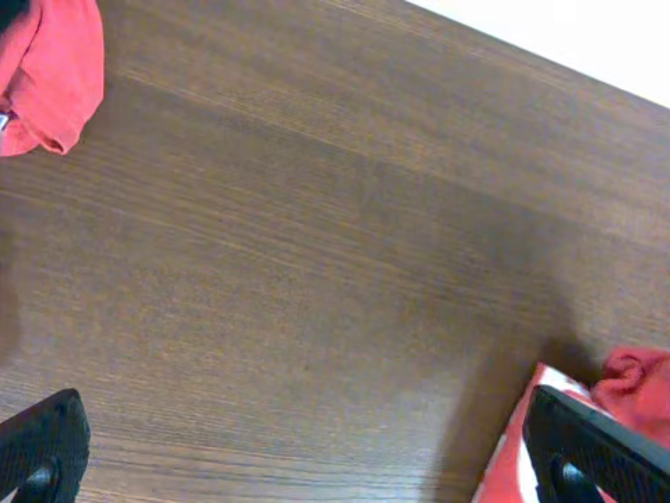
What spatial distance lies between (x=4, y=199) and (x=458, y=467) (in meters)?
0.39

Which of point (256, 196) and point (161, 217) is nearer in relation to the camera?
point (161, 217)

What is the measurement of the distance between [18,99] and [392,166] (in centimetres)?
27.0

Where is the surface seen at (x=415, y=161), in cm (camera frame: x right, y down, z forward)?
(6.7, -7.5, 38.4)

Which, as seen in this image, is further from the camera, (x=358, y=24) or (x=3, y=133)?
(x=358, y=24)

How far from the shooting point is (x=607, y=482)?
2.88 inches

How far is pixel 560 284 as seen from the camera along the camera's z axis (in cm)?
41.3

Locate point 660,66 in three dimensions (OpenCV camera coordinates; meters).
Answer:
(0.295, -0.168, 0.423)

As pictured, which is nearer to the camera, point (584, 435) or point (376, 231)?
point (584, 435)

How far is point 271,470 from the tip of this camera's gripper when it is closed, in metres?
0.26

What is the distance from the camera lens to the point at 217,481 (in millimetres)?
311

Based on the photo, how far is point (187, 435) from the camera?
1.014ft

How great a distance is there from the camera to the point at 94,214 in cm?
30.7

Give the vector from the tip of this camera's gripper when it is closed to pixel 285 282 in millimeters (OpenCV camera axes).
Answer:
(-31, -10, 246)

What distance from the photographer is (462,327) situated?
14.98 inches

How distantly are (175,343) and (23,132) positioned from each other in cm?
17.5

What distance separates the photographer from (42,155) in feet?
0.99

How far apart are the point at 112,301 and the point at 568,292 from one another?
0.38 m

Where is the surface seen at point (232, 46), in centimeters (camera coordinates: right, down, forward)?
(-8.0, -16.0, 35.0)

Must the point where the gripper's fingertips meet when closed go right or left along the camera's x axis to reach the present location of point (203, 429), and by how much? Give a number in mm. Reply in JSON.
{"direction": "left", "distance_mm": 87}

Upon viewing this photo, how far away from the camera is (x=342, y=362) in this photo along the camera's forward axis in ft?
1.14

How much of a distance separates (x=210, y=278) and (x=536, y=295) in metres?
0.28

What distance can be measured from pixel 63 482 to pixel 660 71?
538 millimetres

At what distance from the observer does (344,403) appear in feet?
1.13

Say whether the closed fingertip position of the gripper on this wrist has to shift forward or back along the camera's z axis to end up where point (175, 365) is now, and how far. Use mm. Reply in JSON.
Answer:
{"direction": "forward", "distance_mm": 217}

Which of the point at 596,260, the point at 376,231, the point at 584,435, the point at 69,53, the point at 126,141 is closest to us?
the point at 584,435

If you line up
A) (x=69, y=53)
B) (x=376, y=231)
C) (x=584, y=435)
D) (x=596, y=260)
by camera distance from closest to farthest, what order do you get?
(x=584, y=435)
(x=69, y=53)
(x=376, y=231)
(x=596, y=260)
